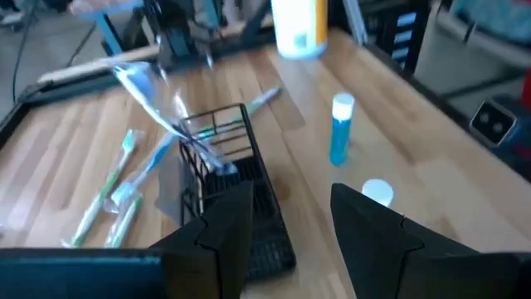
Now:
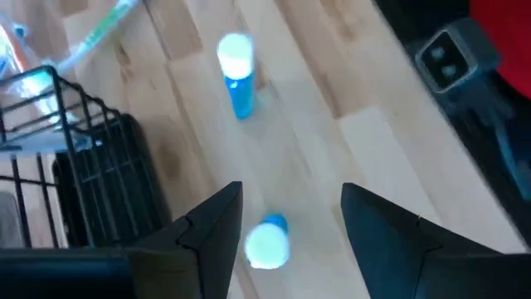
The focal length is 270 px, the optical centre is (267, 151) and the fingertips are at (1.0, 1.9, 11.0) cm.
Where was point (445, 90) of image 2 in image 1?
[498, 144]
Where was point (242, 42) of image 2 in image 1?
[346, 98]
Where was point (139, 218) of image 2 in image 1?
[259, 225]
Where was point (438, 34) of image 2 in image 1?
[481, 104]
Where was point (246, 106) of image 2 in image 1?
[341, 150]
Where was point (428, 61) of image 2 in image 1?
[479, 126]
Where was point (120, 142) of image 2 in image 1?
[250, 171]
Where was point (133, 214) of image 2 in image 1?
[256, 223]
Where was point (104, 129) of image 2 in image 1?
[240, 163]
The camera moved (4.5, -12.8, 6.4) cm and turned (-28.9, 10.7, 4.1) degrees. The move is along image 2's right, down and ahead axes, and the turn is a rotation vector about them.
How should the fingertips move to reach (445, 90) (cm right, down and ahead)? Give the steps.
In image 1: (498, 144)
Lens distortion: small
With the camera's turn undone = (498, 144) rotated by (28.9, -10.7, -4.1) degrees = (444, -12)
Disparity in y = -12 - 90 = -102 px
Pixels from centre = -12 - 151 = -163 px
Depth = (focal length * move down - pixels from centre * move ahead) / disparity = (270 * (-12.8) - (-163) * 6.4) / (-102) = (-3456 - (-1043.2)) / (-102) = -2412.8 / (-102) = 23.7 cm
Right of the camera: about 15.8 cm
Down from the camera: about -5.5 cm
Offset = (right, down, depth) - fingertips = (15.8, -5.5, 23.7) - (1.0, 1.9, 11.0) = (14.8, -7.4, 12.7) cm
Would closing now pinch that exact spot? no
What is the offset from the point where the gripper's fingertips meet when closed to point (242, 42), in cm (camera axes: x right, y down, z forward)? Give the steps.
In image 1: (346, 98)
Lens distortion: small
With the camera's turn undone = (346, 98) rotated by (28.9, -10.7, -4.1) degrees = (296, -75)
Disparity in y = -75 - 42 = -117 px
Pixels from centre = -75 - 151 = -226 px
Depth = (focal length * move down - pixels from centre * move ahead) / disparity = (270 * (-12.8) - (-226) * 6.4) / (-117) = (-3456 - (-1446.4)) / (-117) = -2009.6 / (-117) = 17.2 cm
Right of the camera = (x - centre x) * depth / focal length = (242 - 267) * 17.2 / 270 = -1.6 cm
Down from the camera = (y - centre y) * depth / focal length = (42 - 151) * 17.2 / 270 = -6.9 cm
Offset = (right, down, depth) - fingertips = (-1.6, -6.9, 17.2) - (1.0, 1.9, 11.0) = (-2.6, -8.8, 6.2) cm
Would closing now pinch that exact spot? no
